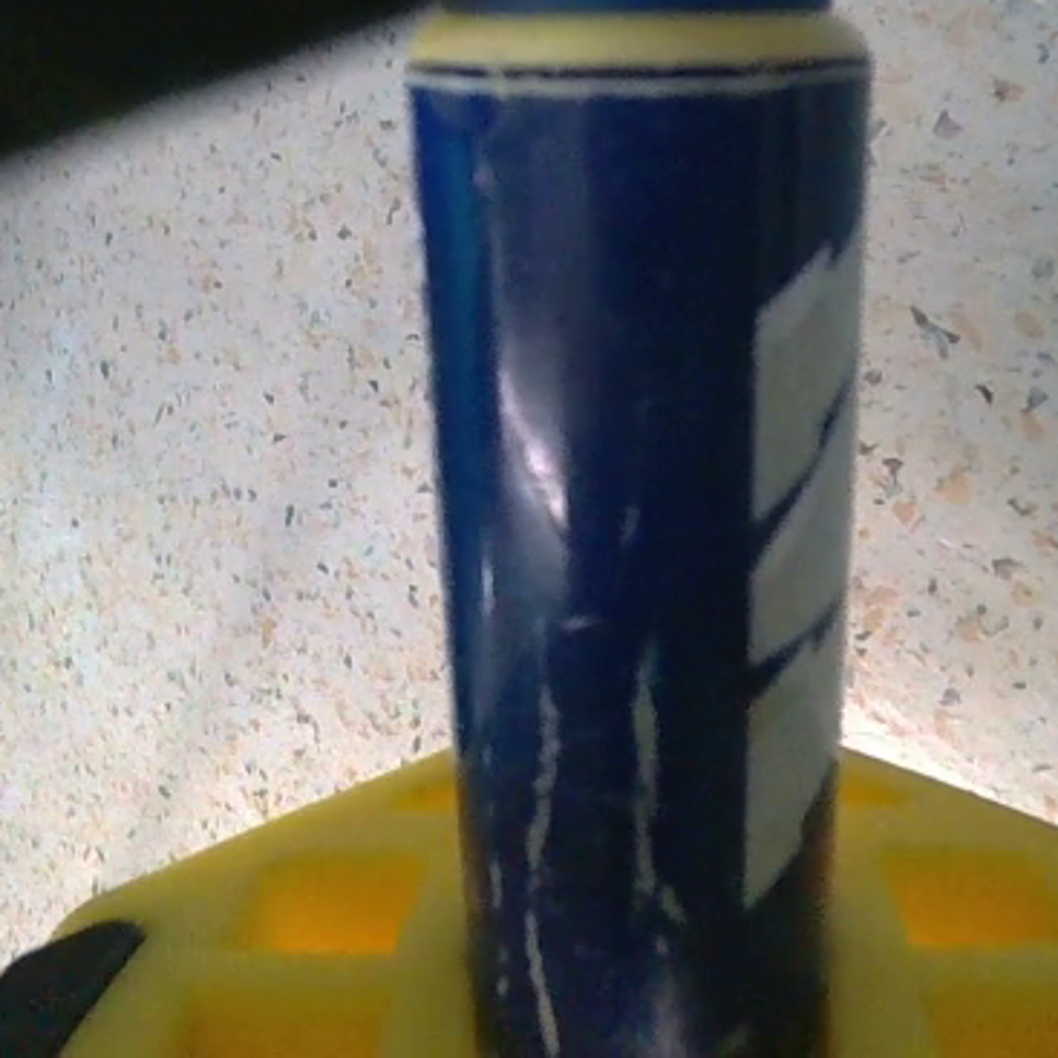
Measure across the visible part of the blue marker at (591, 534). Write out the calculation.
Physical size ≈ 1.8 cm
Opposite edges: (445, 534), (848, 534)
Size in the image = 848 - 445 = 403 px
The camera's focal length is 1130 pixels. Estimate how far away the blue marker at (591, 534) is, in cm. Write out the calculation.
Distance = focal length × physical size / size in the image = 1130 × 1.8 / 403 = 5.0 cm
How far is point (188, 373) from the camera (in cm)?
22.7
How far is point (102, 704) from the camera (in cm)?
25.9
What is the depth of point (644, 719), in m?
0.049
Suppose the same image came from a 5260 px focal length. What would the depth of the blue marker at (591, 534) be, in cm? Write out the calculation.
Distance = focal length × physical size / size in the image = 5260 × 1.8 / 403 = 23.5 cm
